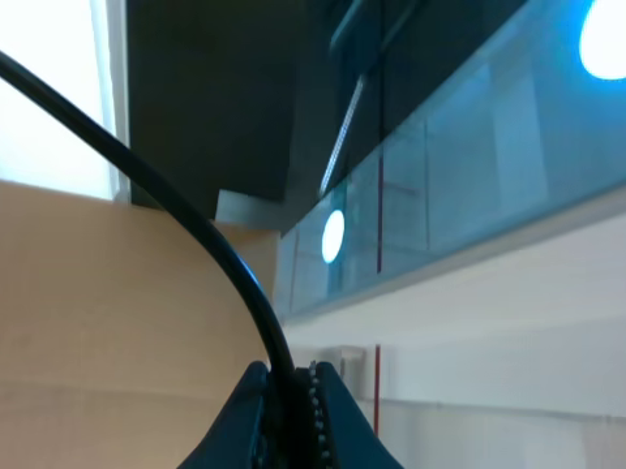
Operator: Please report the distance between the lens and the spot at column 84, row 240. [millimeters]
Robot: Estimated at 926 millimeters.
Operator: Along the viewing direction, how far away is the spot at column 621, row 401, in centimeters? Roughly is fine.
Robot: That's 146 centimeters.
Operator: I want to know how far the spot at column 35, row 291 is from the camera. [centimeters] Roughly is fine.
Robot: 86 centimeters.
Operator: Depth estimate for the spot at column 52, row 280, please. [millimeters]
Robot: It's roughly 880 millimeters from the lens.
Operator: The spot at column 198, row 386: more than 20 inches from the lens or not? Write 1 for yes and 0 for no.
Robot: 1
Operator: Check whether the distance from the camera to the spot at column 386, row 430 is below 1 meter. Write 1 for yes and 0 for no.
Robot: 0
